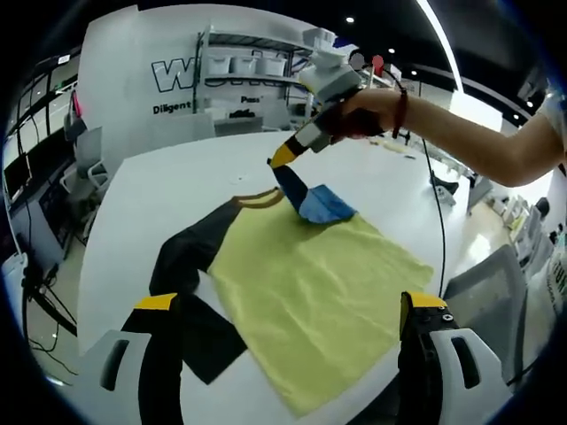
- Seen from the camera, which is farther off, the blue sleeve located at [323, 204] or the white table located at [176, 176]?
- the white table
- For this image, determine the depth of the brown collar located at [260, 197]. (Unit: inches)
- 18.5 inches
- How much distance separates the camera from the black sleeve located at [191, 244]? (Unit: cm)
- 29.0 centimetres
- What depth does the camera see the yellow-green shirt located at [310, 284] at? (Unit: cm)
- 27.7 centimetres
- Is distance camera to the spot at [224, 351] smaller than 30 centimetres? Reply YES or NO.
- YES
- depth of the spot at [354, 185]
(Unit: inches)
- 23.5 inches
